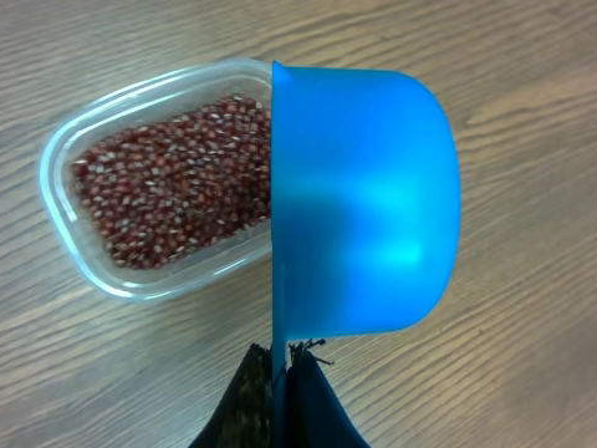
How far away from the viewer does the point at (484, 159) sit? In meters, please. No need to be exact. 0.37 meters
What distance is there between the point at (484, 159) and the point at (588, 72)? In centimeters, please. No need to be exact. 15 centimeters
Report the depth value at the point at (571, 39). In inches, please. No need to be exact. 16 inches
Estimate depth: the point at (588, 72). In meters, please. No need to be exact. 0.40 meters
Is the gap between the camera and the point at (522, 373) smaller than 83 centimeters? Yep
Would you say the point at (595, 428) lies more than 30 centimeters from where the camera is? Yep
